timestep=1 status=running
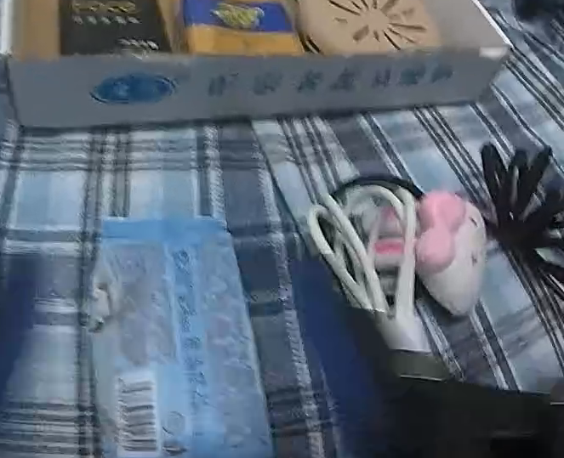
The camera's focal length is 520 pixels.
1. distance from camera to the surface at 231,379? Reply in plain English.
The camera is separated from the surface at 231,379 by 13.4 centimetres.
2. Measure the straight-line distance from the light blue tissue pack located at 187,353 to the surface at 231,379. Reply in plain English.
The estimated distance from the surface at 231,379 to the light blue tissue pack located at 187,353 is 1.3 centimetres.
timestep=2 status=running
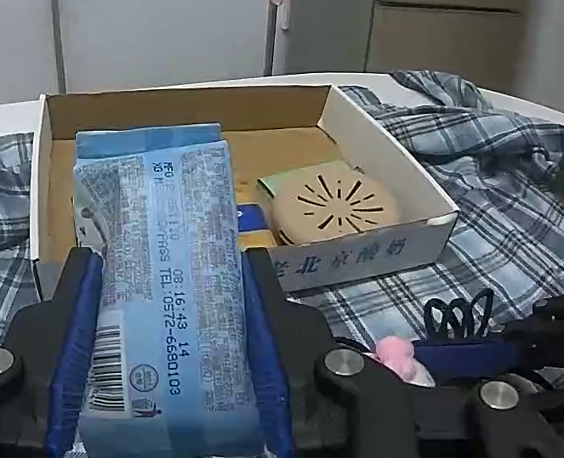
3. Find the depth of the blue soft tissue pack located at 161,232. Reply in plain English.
Relative to the camera, the blue soft tissue pack located at 161,232 sits at a depth of 11.9 centimetres.
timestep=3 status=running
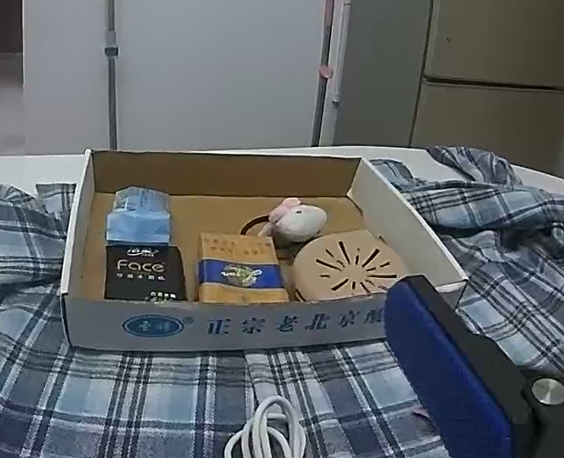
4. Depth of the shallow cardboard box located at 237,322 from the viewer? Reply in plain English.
The distance from the camera to the shallow cardboard box located at 237,322 is 28.0 centimetres.
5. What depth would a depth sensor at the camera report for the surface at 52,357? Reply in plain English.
Measured from the camera, the surface at 52,357 is 26.4 centimetres away.
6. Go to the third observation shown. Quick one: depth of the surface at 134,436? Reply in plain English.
In camera coordinates, the surface at 134,436 has a depth of 23.3 centimetres.
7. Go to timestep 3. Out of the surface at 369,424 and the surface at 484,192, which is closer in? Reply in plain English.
The nearer to the camera, of the surface at 369,424 and the surface at 484,192, is the surface at 369,424.
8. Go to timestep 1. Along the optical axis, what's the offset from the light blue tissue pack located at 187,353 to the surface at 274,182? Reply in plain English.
How much farther the surface at 274,182 is than the light blue tissue pack located at 187,353 from the camera: 7.3 centimetres.
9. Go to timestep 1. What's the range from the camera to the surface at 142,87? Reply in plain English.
The photo places the surface at 142,87 at a depth of 18.5 centimetres.
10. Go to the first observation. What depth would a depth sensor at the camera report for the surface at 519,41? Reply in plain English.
The estimated depth of the surface at 519,41 from the camera is 31.2 centimetres.
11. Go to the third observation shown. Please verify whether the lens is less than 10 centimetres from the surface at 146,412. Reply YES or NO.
NO
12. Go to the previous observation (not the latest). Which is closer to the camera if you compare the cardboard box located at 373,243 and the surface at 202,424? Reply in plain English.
Of the cardboard box located at 373,243 and the surface at 202,424, the one in front from the camera's view is the surface at 202,424.
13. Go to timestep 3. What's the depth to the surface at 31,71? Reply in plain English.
The camera sees the surface at 31,71 at a depth of 128.4 centimetres.
